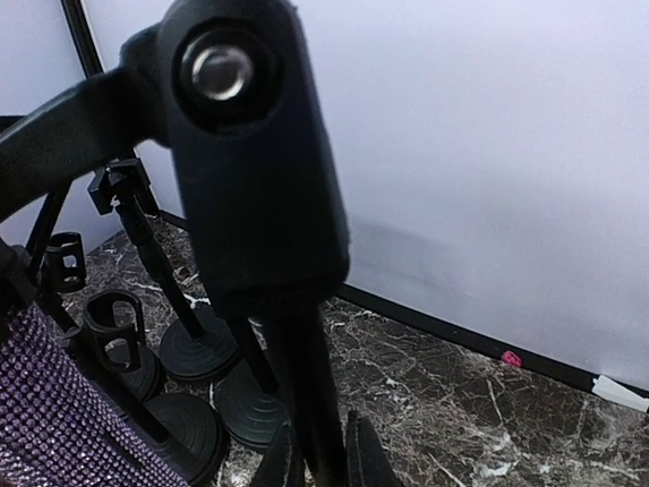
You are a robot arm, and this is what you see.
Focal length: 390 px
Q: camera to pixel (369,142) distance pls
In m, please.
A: About 0.332 metres from the camera.
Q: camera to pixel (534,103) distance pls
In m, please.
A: About 0.221 metres from the camera.
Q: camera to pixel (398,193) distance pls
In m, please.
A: About 0.345 metres from the camera.
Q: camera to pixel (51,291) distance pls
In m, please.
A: About 0.297 metres from the camera.
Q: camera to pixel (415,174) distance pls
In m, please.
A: About 0.321 metres from the camera.
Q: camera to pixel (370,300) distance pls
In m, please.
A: About 0.446 metres from the camera.
